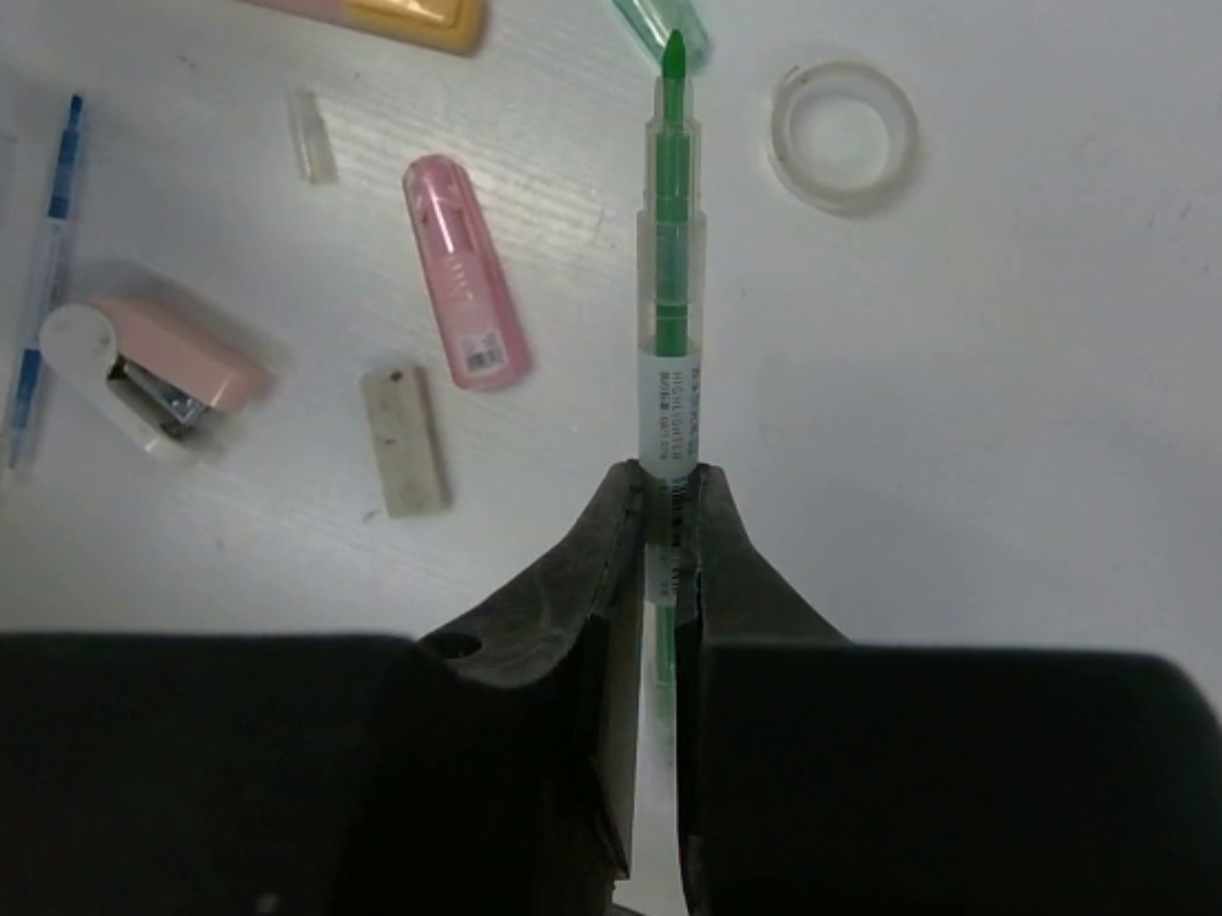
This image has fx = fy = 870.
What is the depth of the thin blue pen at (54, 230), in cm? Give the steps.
Real size ≈ 13.8 cm
Edge pixels: (14, 468), (78, 96)
Apparent size = √((78 − 14)² + (468 − 96)²) = 377 px
Distance from the camera = focal length × real size ÷ apparent size = 870 × 13.8 ÷ 377 = 31.8 cm
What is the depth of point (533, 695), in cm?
4.2
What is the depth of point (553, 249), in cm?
32.0
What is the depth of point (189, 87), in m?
0.31
